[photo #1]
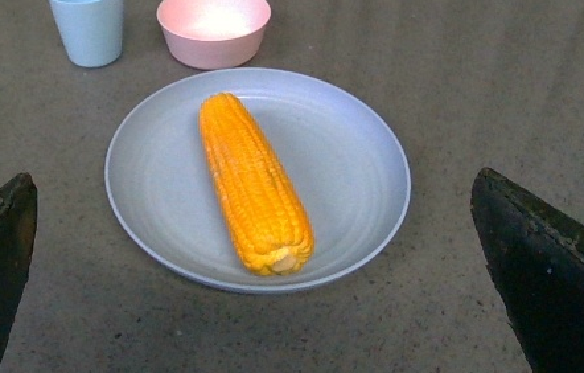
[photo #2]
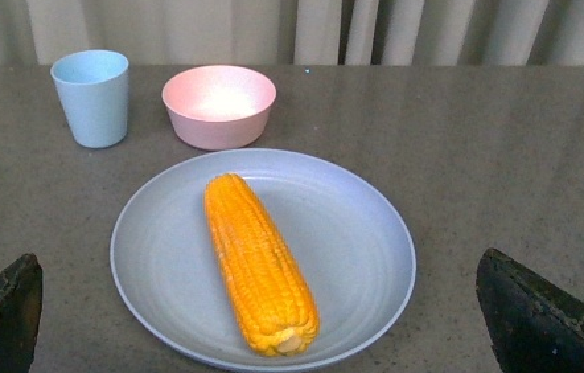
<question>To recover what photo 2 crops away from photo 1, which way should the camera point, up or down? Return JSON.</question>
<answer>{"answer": "down"}</answer>
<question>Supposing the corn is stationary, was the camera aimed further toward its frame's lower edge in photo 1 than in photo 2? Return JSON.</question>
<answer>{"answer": "yes"}</answer>
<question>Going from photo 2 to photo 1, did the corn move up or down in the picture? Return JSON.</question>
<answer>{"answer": "up"}</answer>
